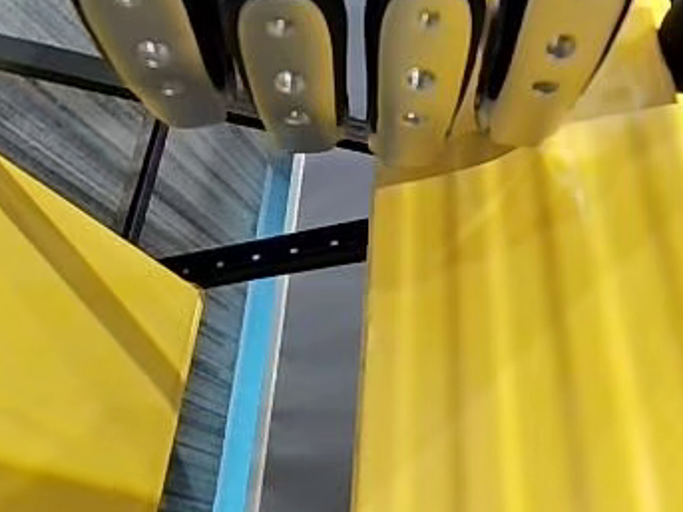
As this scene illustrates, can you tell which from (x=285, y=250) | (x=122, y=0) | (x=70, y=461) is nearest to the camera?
(x=122, y=0)

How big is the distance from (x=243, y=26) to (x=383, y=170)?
0.147 ft

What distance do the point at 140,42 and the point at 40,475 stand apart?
1.260 feet

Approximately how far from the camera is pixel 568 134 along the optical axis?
104mm

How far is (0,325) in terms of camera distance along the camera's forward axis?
391 mm

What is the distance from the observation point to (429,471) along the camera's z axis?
90 millimetres

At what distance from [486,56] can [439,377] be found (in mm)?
50

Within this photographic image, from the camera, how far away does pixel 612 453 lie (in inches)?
3.19

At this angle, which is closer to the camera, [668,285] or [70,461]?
[668,285]

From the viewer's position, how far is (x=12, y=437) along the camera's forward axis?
382 millimetres

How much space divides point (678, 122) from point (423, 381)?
61mm

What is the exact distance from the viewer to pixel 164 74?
8.6cm

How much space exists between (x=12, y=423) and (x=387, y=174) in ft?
1.181

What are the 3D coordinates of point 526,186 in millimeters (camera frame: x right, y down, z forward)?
(33, -12, 103)

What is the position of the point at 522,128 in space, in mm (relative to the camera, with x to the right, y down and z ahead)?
(30, -21, 96)

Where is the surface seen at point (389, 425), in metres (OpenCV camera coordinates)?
(0.008, 0.027, 0.095)

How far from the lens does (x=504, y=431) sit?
0.088 meters

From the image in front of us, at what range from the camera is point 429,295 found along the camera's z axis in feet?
0.330

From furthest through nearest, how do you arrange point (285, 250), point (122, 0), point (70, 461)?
point (285, 250) > point (70, 461) > point (122, 0)

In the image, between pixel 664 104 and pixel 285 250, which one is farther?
pixel 285 250

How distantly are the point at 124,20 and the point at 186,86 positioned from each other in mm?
16

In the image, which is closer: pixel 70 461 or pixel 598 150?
pixel 598 150

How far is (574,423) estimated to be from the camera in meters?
0.085
